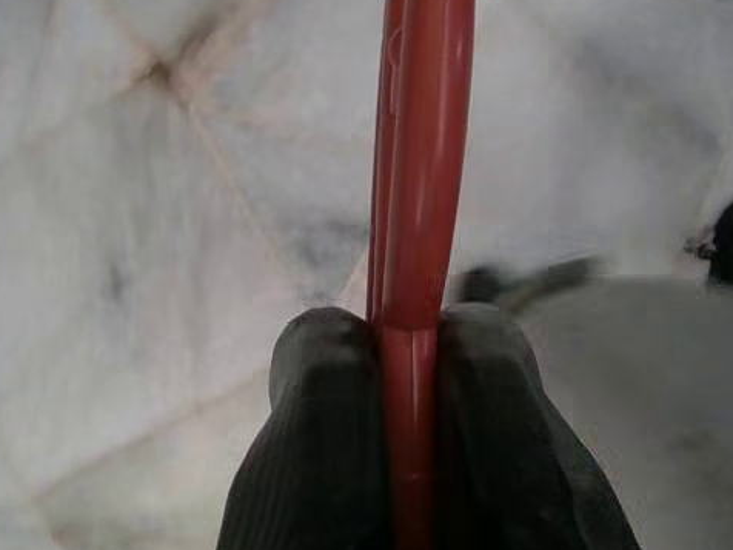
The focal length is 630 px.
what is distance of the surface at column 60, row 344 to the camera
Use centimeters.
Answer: About 67.0 centimeters.
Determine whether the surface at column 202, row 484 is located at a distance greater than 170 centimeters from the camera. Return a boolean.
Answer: False
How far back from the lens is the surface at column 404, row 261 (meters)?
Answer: About 0.079 meters.
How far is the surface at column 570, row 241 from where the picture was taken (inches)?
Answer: About 24.0 inches.
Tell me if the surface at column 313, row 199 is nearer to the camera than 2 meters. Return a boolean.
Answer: True
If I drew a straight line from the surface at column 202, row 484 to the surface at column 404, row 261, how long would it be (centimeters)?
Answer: About 66.4 centimeters.
